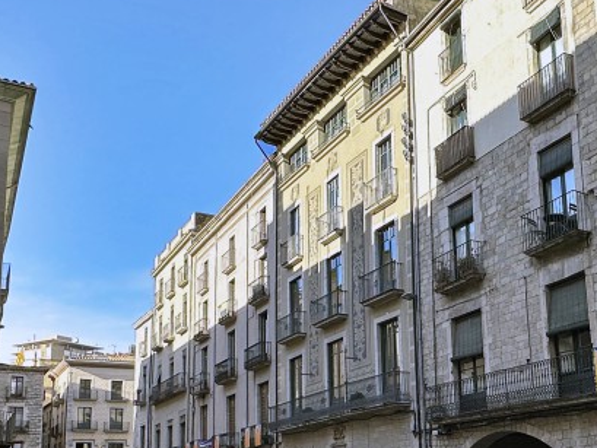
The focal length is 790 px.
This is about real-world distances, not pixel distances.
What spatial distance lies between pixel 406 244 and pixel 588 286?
25.1ft

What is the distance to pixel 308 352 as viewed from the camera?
27.5 m

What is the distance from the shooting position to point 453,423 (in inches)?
721

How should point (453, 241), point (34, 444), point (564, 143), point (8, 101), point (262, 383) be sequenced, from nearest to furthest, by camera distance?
point (564, 143) → point (453, 241) → point (8, 101) → point (262, 383) → point (34, 444)

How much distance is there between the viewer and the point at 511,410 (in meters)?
16.1

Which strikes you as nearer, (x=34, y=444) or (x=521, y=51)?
(x=521, y=51)

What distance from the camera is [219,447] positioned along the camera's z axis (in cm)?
3345

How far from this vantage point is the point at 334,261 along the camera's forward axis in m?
26.9

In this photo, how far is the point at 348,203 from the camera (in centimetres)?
2635

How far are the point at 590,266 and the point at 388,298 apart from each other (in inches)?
313

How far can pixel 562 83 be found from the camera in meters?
17.0

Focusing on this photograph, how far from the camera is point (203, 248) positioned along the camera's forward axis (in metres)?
41.4

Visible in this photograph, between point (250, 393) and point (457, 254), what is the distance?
14.8 meters

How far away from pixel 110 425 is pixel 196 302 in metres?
26.9

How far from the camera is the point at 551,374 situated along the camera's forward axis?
52.9ft

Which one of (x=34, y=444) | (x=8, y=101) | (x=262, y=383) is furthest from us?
(x=34, y=444)

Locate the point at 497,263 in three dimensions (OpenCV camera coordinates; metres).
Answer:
(4.78, 0.93, 18.61)

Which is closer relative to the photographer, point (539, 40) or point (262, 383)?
point (539, 40)

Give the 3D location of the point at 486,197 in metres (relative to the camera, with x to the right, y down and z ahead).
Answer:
(4.69, -0.67, 19.42)

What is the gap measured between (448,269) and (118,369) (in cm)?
4951

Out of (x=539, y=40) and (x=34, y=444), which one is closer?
(x=539, y=40)

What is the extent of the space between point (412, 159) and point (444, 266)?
398 cm

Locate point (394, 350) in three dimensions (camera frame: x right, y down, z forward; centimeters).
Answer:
(279, 370, 2266)
